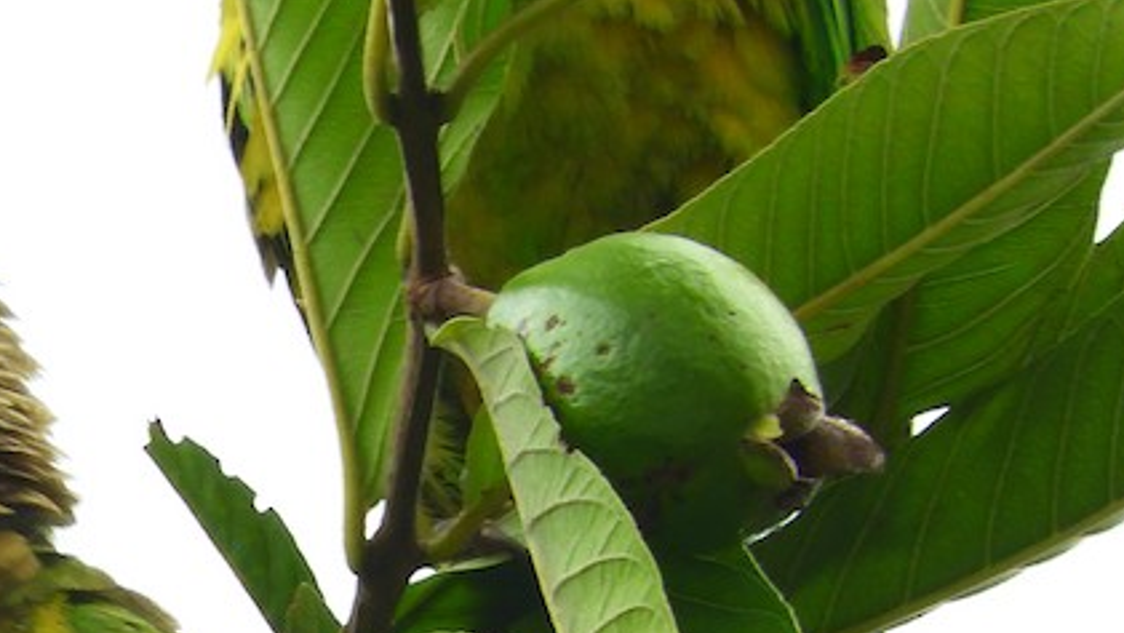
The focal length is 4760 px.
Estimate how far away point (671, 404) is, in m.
0.547
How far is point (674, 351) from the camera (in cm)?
54.7
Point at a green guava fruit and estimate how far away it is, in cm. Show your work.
Pixel: (682, 383)
Endpoints: (537, 265), (812, 492)
Apparent span = √((812 - 537)² + (492 - 265)²) = 357 px
Actual span ≈ 4.1 cm
Depth = focal length · actual span / apparent span = 4760 · 4.1 / 357 = 54.7 cm
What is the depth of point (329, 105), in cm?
60.3
